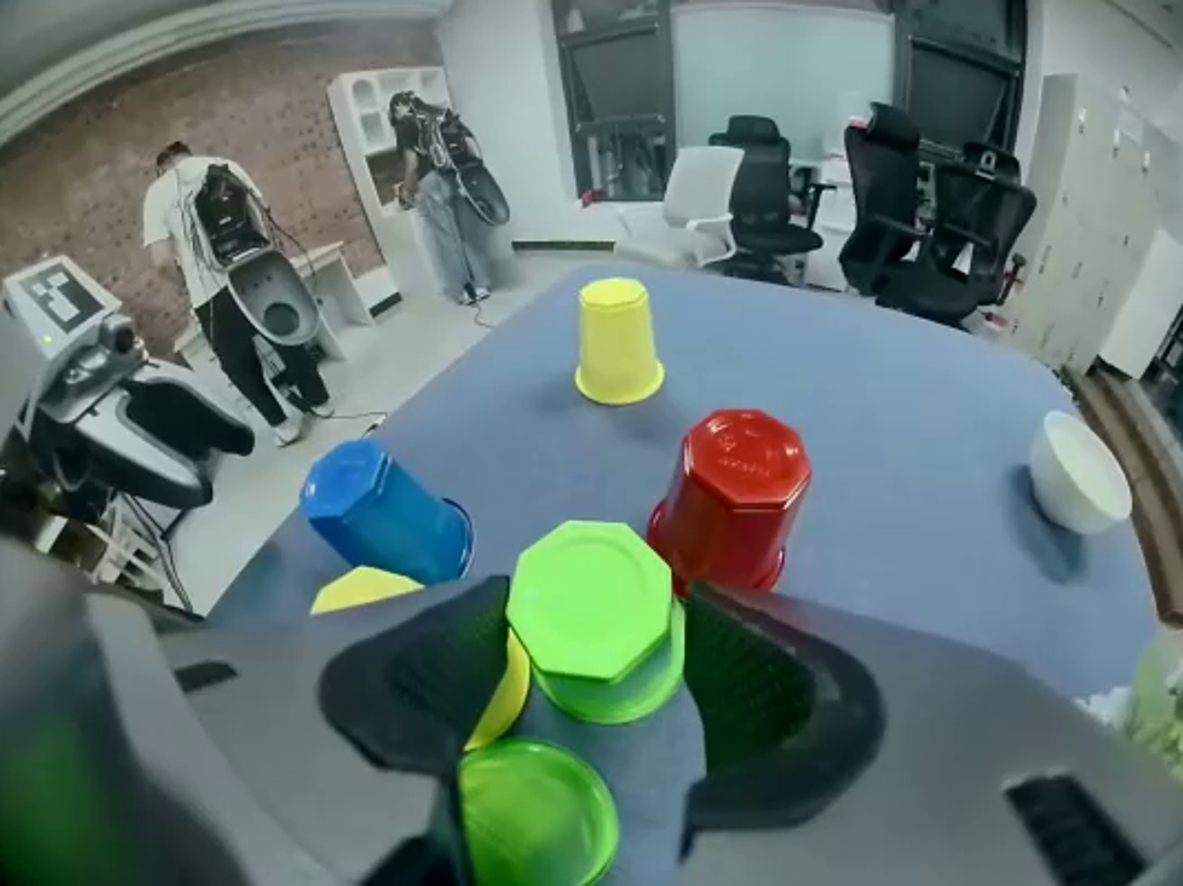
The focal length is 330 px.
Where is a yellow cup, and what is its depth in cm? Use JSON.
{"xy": [616, 373], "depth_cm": 24.3}
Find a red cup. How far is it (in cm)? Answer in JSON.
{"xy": [721, 526], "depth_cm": 11.5}
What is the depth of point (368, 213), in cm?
223.7
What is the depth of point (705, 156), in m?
1.420
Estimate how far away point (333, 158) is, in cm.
178.4
